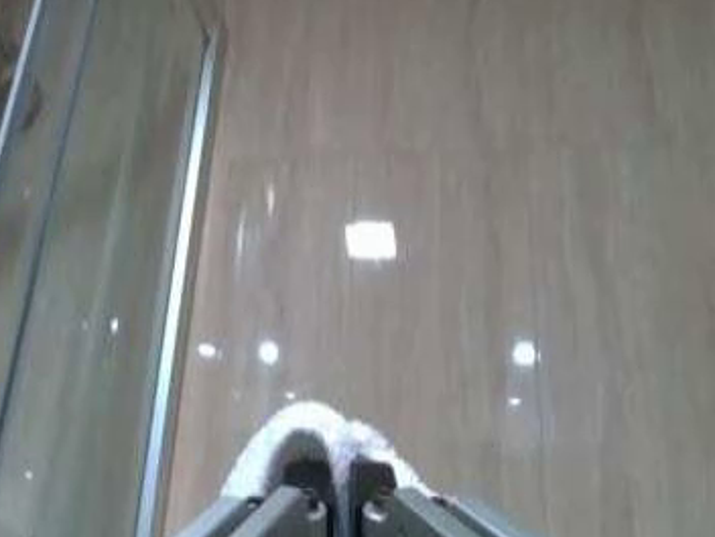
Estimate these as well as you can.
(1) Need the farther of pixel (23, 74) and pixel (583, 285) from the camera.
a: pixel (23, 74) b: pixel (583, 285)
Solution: b
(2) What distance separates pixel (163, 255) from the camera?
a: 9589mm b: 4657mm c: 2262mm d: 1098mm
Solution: d
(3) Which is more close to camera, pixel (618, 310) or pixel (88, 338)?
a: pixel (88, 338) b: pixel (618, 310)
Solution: a
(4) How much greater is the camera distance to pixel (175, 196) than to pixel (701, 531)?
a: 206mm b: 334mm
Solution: a
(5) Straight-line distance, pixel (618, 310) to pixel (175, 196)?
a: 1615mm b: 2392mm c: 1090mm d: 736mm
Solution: d
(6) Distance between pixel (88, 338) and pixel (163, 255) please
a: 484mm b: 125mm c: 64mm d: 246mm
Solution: d
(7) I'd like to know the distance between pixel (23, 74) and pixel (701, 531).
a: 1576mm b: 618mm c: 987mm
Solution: c
